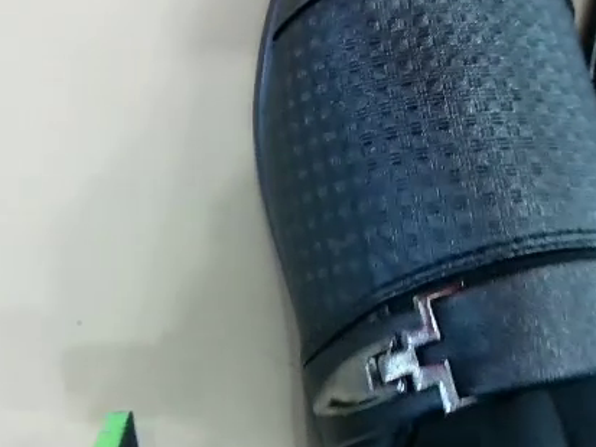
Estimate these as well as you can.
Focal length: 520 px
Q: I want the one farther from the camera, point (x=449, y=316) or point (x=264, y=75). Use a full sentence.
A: Of point (x=449, y=316) and point (x=264, y=75), the more distant from the viewpoint is point (x=264, y=75).
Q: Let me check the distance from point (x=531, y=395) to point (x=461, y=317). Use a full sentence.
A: Point (x=531, y=395) and point (x=461, y=317) sit about 0.021 meters from each other.
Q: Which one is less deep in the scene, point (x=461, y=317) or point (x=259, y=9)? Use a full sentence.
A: Looking at point (x=461, y=317) and point (x=259, y=9), what sits nearer the lens is point (x=461, y=317).
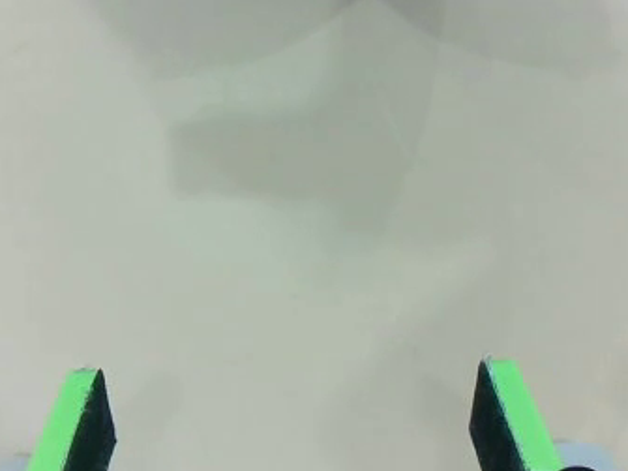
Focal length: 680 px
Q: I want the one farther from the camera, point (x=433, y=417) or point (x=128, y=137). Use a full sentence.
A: Of point (x=433, y=417) and point (x=128, y=137), the more distant from the viewpoint is point (x=433, y=417).
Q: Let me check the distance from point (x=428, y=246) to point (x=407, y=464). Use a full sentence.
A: Point (x=428, y=246) and point (x=407, y=464) sit about 0.111 meters from each other.
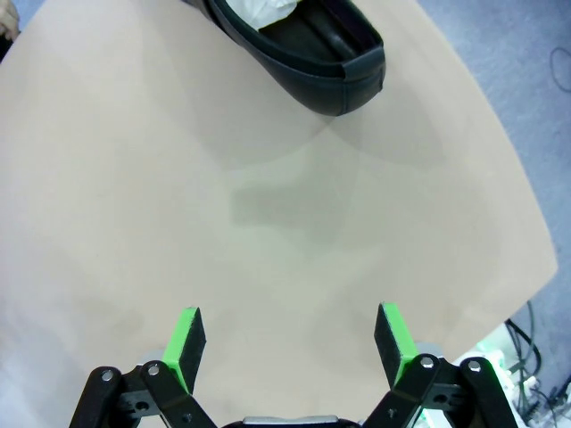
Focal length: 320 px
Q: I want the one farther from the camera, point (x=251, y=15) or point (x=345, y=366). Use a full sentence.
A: Of point (x=251, y=15) and point (x=345, y=366), the more distant from the viewpoint is point (x=345, y=366).
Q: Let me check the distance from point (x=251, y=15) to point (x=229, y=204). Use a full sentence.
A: Point (x=251, y=15) and point (x=229, y=204) sit about 0.150 meters from each other.
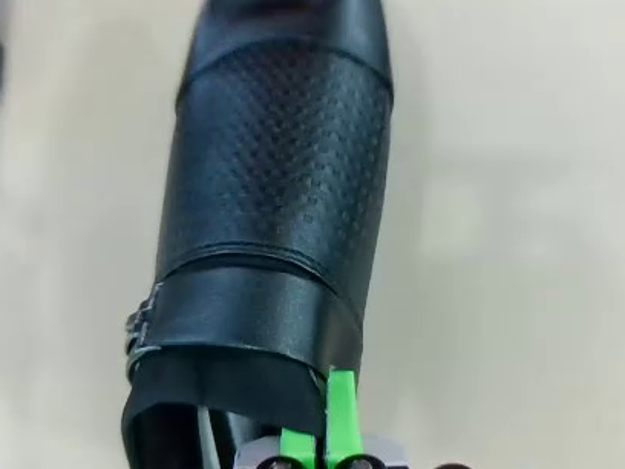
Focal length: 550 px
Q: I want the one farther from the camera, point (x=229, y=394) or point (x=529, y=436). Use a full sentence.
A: Of point (x=229, y=394) and point (x=529, y=436), the more distant from the viewpoint is point (x=529, y=436).
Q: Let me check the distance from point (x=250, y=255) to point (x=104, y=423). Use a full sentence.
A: Point (x=250, y=255) and point (x=104, y=423) sit about 0.276 meters from each other.
